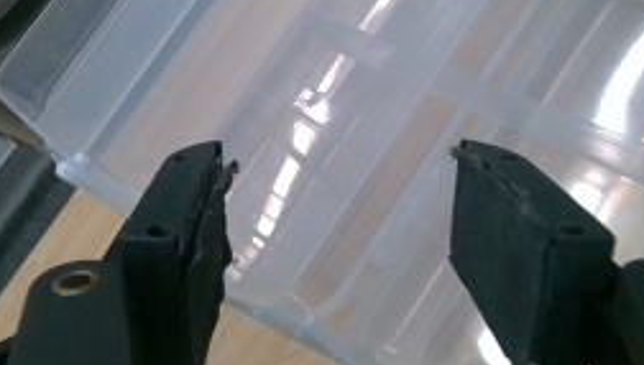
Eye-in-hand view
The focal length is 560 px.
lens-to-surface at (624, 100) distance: 31cm
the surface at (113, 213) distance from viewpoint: 43cm
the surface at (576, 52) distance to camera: 33cm
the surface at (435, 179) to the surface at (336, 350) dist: 12cm
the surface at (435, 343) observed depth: 31cm
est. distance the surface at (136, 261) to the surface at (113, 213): 38cm
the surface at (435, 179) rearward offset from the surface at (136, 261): 26cm
